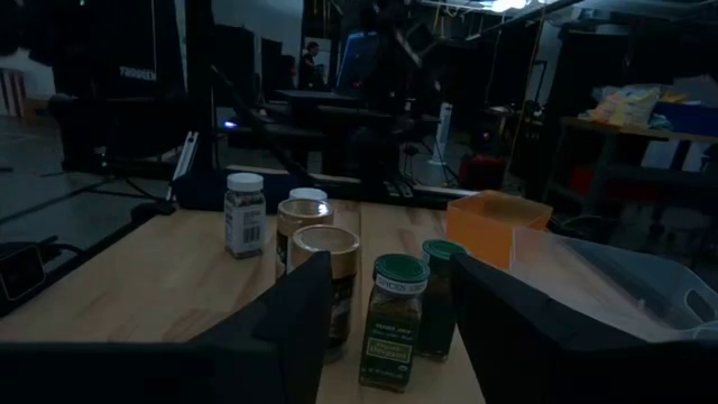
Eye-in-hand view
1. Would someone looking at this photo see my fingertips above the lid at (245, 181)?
No.
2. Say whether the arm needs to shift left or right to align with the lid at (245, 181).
The lid at (245, 181)? left.
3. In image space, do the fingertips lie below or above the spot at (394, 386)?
The fingertips appear above the spot at (394, 386) in the photo.
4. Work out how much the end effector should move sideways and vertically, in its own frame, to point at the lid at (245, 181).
You'd move 158 mm to the left and 78 mm down.
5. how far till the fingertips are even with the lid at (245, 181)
About 342 mm, forward only.
